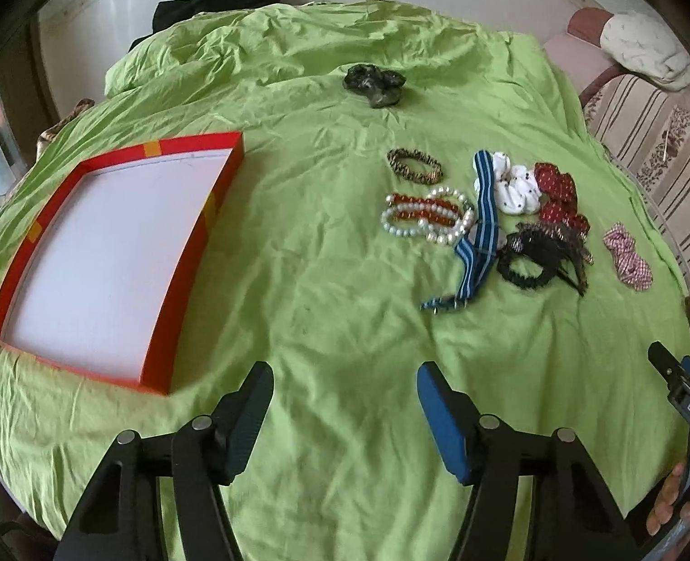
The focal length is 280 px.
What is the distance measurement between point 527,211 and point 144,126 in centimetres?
57.4

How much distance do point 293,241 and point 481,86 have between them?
520 mm

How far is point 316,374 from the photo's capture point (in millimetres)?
150

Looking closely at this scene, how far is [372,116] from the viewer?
1.130 feet

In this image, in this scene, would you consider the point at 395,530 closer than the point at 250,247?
Yes

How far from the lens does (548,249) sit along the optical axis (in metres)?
0.198

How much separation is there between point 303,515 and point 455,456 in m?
0.098

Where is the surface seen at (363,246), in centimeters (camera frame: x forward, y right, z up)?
(21.3, 1.4, 2.6)

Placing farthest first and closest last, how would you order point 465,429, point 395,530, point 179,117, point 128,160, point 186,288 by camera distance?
1. point 179,117
2. point 128,160
3. point 186,288
4. point 395,530
5. point 465,429

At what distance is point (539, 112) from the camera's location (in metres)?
0.358

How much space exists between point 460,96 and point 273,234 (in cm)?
47.0

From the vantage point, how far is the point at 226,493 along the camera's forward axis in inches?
4.15

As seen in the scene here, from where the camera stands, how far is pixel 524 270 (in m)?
0.214

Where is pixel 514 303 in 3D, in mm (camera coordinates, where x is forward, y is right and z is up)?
(191, 134, -17)

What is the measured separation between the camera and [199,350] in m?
0.152

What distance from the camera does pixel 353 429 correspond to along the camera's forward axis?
0.133 m

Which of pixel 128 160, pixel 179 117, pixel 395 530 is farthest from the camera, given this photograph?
pixel 179 117

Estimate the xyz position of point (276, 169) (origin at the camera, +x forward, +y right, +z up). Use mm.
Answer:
(259, -68, 111)

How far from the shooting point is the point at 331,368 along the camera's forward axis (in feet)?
0.501

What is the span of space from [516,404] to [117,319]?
28.3 centimetres

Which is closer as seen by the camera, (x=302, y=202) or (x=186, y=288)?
(x=186, y=288)

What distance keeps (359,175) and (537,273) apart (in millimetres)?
193

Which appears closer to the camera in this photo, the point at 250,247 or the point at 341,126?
the point at 250,247
